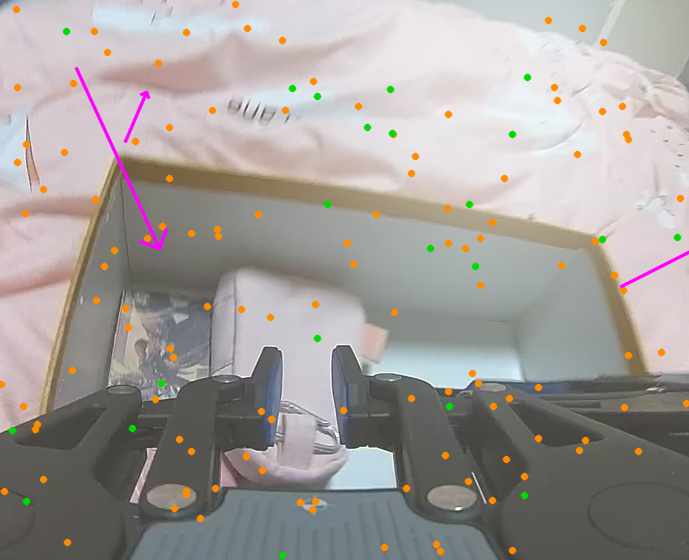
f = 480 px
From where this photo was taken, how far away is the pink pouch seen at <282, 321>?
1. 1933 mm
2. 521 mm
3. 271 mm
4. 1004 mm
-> 3
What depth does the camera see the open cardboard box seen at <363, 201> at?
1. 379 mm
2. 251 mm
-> 2
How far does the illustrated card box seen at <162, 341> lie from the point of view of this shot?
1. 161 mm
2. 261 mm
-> 2
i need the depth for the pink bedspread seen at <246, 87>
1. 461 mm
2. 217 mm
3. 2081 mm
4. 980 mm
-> 1
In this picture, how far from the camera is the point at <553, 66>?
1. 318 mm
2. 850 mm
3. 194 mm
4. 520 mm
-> 2
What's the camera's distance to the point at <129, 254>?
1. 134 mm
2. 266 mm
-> 2
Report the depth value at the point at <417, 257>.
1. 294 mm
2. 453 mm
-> 1
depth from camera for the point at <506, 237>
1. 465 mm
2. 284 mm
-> 2
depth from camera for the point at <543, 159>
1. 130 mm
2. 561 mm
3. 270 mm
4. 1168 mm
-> 2
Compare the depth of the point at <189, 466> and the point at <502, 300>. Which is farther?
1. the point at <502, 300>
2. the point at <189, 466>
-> 1
